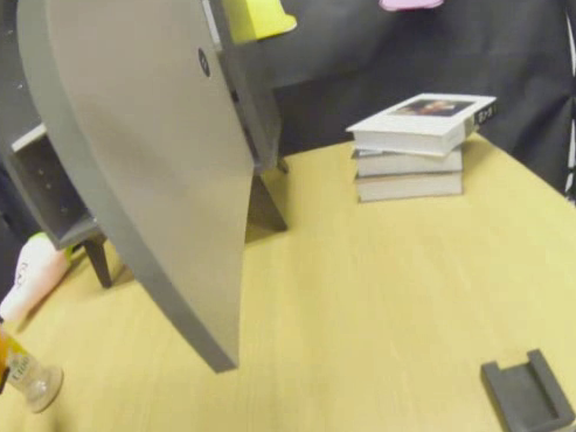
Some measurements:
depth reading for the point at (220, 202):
29 centimetres
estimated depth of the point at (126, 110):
17 centimetres
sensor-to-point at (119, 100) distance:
16 centimetres
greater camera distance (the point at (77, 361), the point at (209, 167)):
The point at (77, 361)
